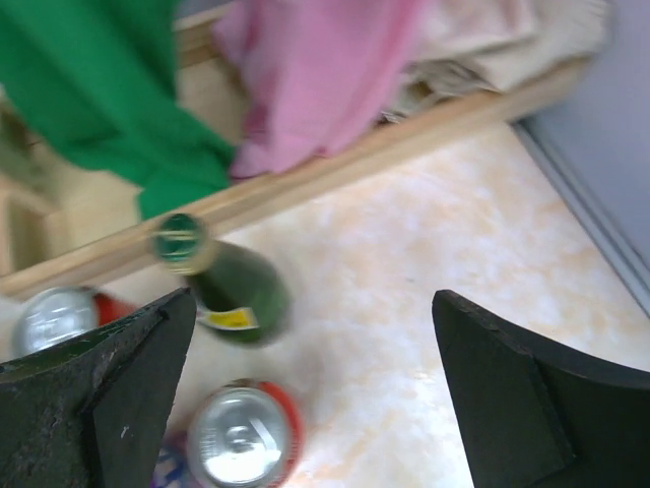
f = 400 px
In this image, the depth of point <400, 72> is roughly 24.2 centimeters.
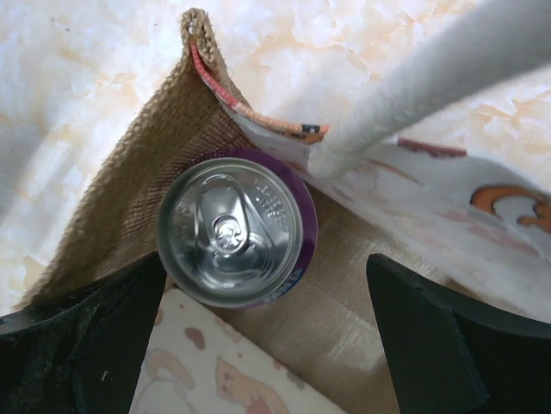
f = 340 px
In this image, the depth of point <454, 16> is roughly 22.2 centimeters.
